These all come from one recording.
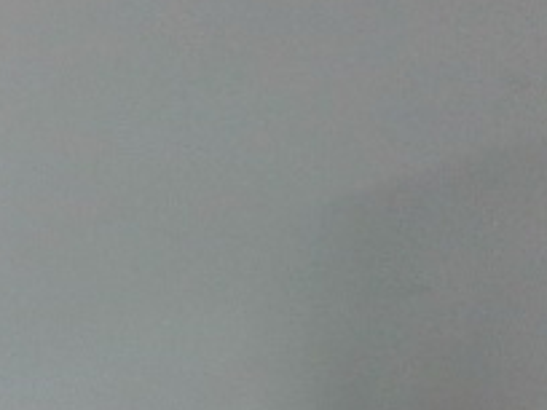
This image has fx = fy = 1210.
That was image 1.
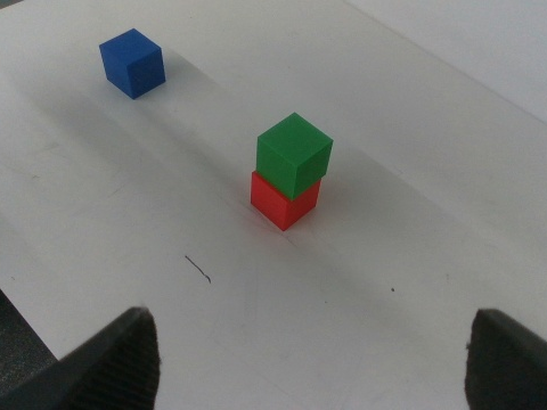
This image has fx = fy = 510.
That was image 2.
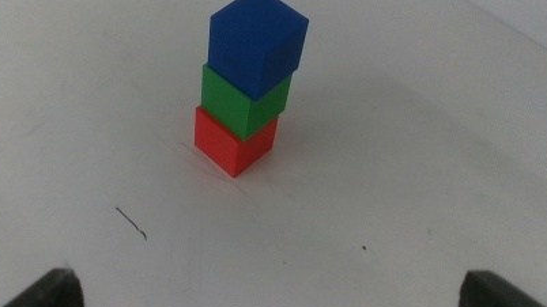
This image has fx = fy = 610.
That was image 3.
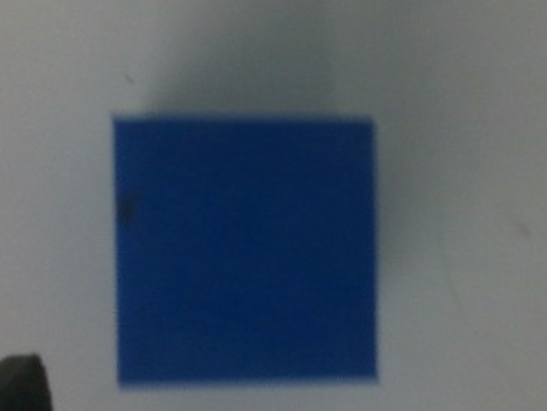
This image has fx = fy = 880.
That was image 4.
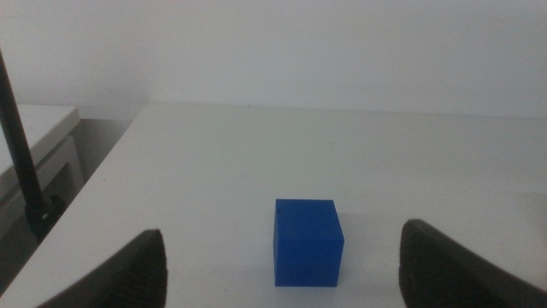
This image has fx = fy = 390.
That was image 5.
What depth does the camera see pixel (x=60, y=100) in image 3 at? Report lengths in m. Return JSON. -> {"answer_m": 0.541}
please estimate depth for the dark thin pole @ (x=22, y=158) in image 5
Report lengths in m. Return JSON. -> {"answer_m": 0.432}
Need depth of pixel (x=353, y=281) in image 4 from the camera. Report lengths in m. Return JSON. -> {"answer_m": 0.167}
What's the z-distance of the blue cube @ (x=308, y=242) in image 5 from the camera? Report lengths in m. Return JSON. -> {"answer_m": 0.286}
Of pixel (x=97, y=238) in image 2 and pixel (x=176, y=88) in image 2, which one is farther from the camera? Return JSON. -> {"answer": "pixel (x=176, y=88) in image 2"}
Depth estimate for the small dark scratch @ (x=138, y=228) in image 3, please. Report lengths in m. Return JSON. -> {"answer_m": 0.477}
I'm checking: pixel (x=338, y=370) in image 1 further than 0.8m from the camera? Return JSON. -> {"answer": false}
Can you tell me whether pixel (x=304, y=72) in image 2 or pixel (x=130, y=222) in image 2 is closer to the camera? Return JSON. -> {"answer": "pixel (x=130, y=222) in image 2"}
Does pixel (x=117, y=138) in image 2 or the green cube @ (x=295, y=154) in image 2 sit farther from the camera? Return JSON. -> {"answer": "pixel (x=117, y=138) in image 2"}
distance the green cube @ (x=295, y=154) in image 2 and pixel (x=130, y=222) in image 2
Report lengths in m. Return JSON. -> {"answer_m": 0.183}
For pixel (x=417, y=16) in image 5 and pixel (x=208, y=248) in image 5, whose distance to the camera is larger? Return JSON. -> {"answer": "pixel (x=417, y=16) in image 5"}
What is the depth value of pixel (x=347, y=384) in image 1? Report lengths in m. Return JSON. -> {"answer_m": 0.491}
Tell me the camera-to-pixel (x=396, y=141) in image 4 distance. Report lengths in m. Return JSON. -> {"answer_m": 0.221}
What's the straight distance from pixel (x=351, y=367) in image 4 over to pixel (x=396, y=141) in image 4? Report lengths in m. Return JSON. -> {"answer_m": 0.074}
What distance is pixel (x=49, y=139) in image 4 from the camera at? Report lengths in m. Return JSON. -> {"answer_m": 0.216}
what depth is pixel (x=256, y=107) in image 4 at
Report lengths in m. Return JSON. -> {"answer_m": 0.219}
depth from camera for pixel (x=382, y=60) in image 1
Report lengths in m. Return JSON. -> {"answer_m": 0.563}
